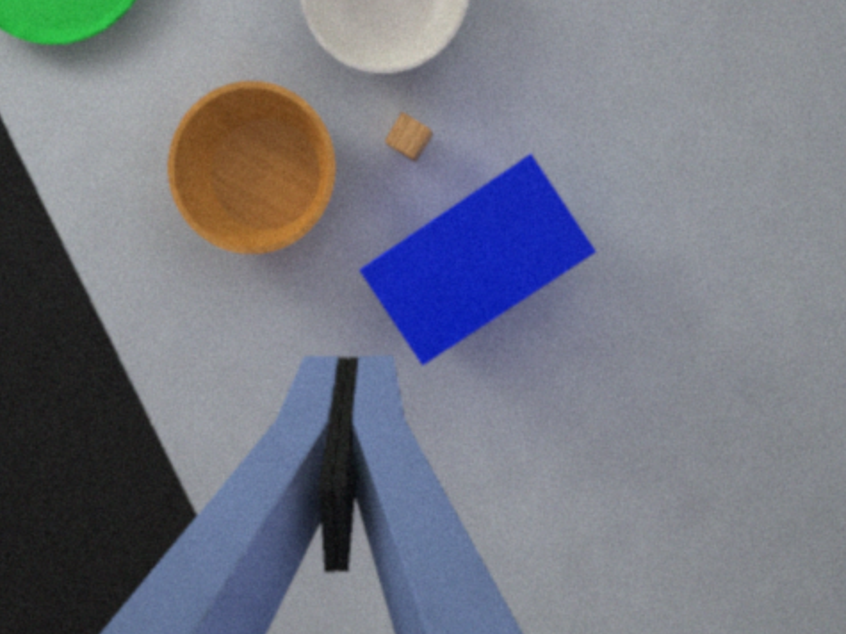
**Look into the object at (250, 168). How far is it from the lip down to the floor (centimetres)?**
3.5

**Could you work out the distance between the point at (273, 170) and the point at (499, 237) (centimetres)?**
21.9

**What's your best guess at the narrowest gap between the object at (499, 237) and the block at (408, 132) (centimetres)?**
5.3

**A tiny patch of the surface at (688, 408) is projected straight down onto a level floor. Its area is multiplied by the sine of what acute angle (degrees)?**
90

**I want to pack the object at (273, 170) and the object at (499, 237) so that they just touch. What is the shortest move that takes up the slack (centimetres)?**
5.5

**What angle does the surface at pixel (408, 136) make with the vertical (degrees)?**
90

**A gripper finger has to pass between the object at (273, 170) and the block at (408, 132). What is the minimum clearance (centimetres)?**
3.5

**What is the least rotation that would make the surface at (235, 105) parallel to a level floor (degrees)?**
68

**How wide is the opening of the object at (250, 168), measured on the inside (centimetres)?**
10.6

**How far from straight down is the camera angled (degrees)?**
6

